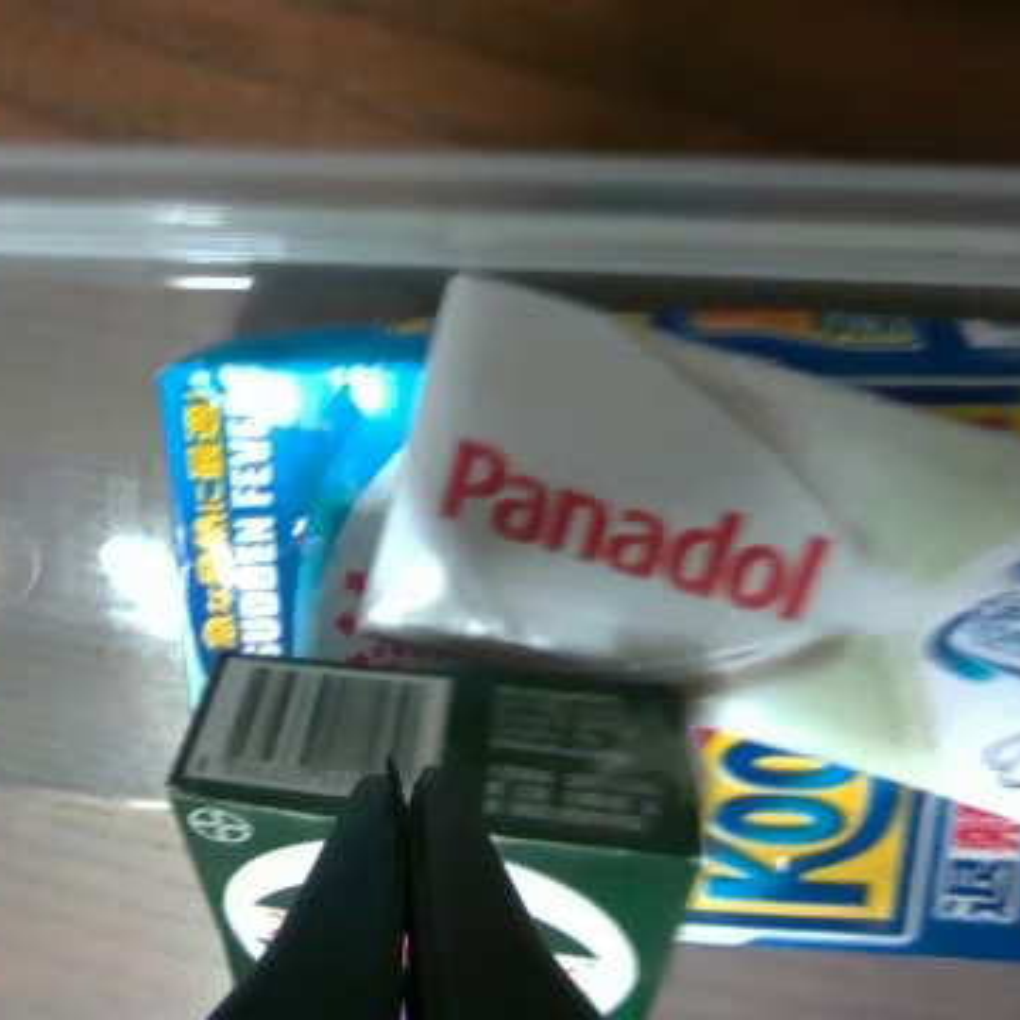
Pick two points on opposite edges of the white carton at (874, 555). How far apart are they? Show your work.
Actual span ≈ 4.9 cm
Opposite edges: (820, 754), (913, 413)
Apparent span = sqrt((913 - 820)^2 + (754 - 413)^2) = 353 px
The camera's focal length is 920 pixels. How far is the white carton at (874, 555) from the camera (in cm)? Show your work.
Depth = focal length * actual span / apparent span = 920 * 4.9 / 353 = 12.8 cm
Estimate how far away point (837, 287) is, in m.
0.16
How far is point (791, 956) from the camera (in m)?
0.19
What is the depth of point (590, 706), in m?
0.12
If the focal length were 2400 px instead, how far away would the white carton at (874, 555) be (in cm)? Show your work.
Depth = focal length * actual span / apparent span = 2400 * 4.9 / 353 = 33.3 cm
